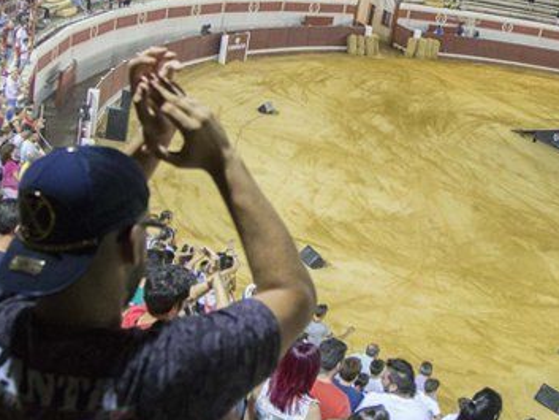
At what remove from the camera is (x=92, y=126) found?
20.2m

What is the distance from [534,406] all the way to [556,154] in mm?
13578

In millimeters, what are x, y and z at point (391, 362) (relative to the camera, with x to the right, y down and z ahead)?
(967, 1291, 7999)

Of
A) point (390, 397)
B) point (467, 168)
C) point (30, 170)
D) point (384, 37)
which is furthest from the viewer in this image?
point (384, 37)

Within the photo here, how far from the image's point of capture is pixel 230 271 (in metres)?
13.0

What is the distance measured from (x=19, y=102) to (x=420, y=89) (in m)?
15.7

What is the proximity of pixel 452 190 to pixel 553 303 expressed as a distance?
5.27 meters

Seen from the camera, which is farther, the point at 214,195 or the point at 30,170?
the point at 214,195

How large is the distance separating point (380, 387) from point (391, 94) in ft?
67.3

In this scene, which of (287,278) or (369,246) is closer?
(287,278)

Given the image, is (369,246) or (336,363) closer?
(336,363)

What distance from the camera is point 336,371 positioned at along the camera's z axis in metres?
7.26

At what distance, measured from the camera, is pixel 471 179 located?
72.7 ft

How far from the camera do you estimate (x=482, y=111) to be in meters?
28.5

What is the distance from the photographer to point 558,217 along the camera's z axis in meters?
20.7

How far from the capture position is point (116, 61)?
2623 centimetres

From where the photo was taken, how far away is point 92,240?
2.02 m

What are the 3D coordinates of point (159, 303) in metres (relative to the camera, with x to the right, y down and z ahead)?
(-0.64, 0.50, 5.12)

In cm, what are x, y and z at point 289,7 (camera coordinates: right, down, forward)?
(35, -739, 3341)

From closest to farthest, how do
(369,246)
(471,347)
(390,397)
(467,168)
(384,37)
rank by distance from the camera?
1. (390,397)
2. (471,347)
3. (369,246)
4. (467,168)
5. (384,37)

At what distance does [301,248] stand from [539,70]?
77.7ft

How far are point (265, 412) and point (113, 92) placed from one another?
61.8ft

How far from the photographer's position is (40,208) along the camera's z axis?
2007 mm
